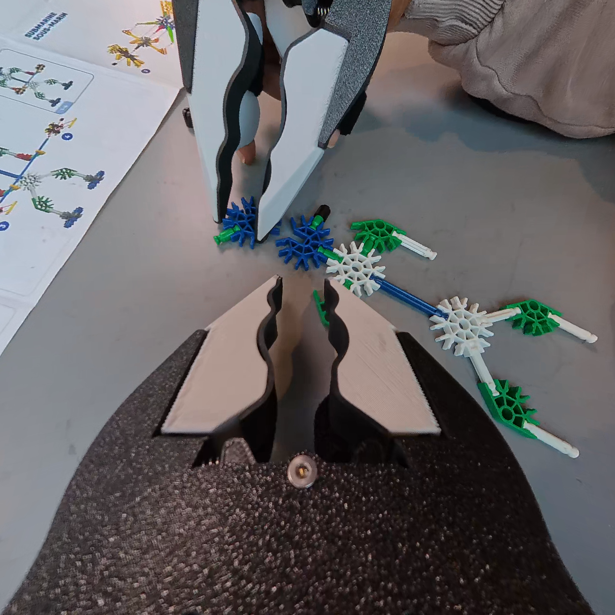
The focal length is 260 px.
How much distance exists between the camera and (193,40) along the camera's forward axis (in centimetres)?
12.1

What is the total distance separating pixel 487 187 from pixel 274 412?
0.235 meters

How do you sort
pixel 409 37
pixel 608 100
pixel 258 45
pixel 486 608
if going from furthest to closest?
1. pixel 409 37
2. pixel 608 100
3. pixel 258 45
4. pixel 486 608

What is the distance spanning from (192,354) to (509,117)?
33.3cm

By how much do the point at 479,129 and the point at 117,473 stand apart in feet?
1.066

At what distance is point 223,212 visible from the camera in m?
0.165

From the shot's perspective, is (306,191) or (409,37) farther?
(409,37)

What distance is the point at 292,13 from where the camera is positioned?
0.122 meters

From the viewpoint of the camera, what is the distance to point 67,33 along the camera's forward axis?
0.214 meters

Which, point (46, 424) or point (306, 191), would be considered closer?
point (46, 424)

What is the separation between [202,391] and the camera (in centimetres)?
7.3

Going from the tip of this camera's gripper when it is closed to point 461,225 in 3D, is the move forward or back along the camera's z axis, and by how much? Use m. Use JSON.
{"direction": "forward", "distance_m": 0.041}

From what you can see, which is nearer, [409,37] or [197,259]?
[197,259]

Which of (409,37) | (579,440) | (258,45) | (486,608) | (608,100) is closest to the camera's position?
(486,608)

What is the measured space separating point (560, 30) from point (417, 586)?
30.9cm

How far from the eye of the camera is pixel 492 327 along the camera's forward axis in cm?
16.9

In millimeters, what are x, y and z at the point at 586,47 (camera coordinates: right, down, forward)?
(194, -181, 180)

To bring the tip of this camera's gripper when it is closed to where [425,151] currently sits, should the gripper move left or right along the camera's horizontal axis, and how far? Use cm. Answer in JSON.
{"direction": "right", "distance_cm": 9.8}

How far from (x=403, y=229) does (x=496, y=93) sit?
14.7cm

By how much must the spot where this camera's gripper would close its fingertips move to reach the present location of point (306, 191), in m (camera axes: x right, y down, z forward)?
(-0.001, -0.071, 0.037)

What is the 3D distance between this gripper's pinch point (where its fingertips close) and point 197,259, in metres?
0.073

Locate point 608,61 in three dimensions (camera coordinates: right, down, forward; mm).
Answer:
(215, -175, 184)

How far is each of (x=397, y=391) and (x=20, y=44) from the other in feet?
1.205

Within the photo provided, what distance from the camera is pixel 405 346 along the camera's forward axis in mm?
89

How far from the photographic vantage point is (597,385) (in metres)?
0.164

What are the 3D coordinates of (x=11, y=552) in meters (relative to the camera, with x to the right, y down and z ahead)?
(-0.128, 0.106, 0.111)

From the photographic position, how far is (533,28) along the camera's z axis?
0.176 meters
